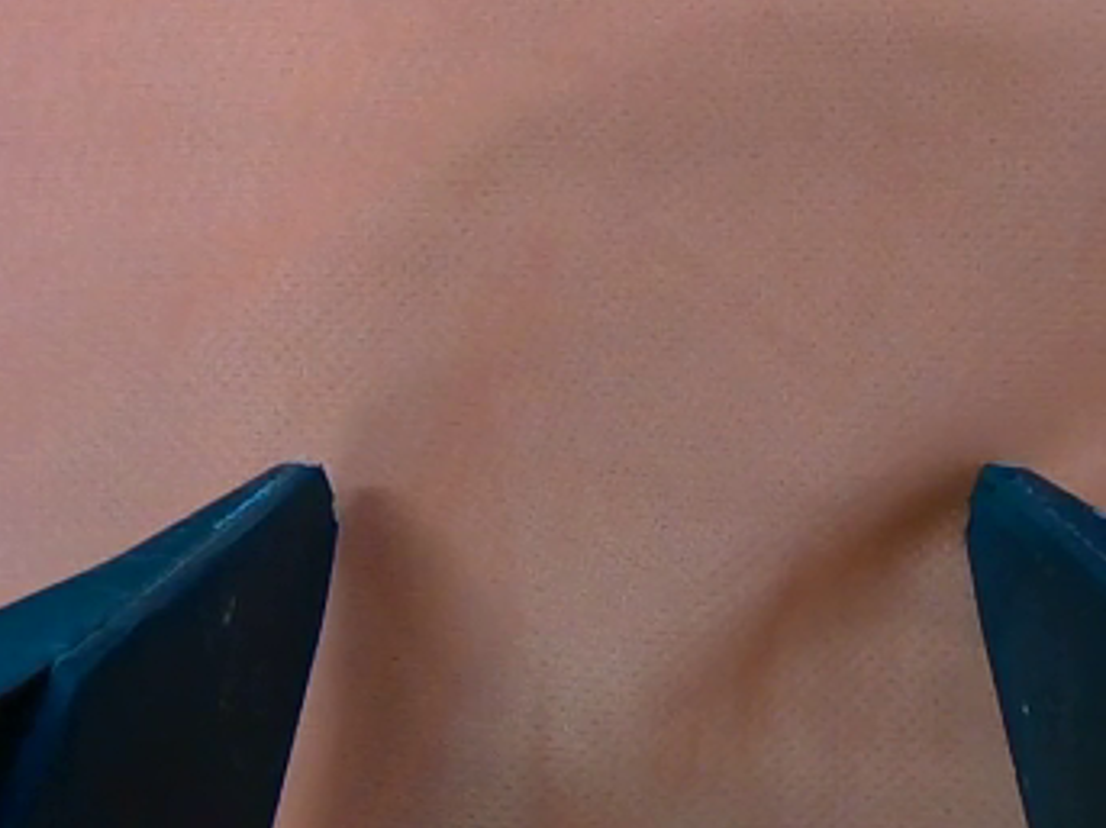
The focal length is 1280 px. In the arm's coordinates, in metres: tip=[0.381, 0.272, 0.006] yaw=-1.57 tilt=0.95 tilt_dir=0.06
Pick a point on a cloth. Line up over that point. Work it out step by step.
Cloth: at (649, 59)
Going straight down, the gripper lands at: (649, 495)
Error right in the picture ≈ 0.000 m
Error up in the picture ≈ 0.055 m
Picture right, in the arm's axes = (cos(yaw), sin(yaw)) = (cos(-1.57), sin(-1.57)) = (0.001, -1.000)
Picture up, in the arm's axes = (-sin(yaw), cos(yaw)) = (1.000, 0.001)
Move = error right * picture right + error up * picture up = 0.000 * (0.001, -1.000) + 0.055 * (1.000, 0.001) = (0.055, 0.000) m
Target = tip + move = (0.381, 0.272) + (0.055, 0.000) = (0.436, 0.272) m
Length of the move = sqrt(0.055^2 + 0.000^2) = 0.055 m
Lined up before the move (within 0.02 m)? 0.055 >= 0.02, so no
